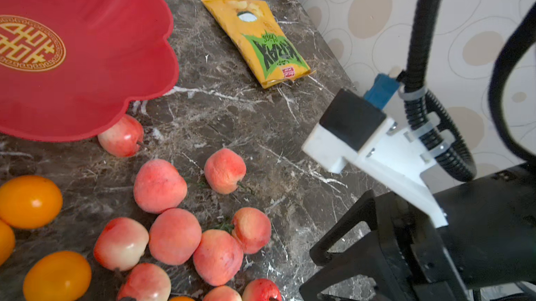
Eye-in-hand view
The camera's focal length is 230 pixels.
[request] Does the fruit surpass 2 cm in width? Reply YES or NO.
[reply] YES.
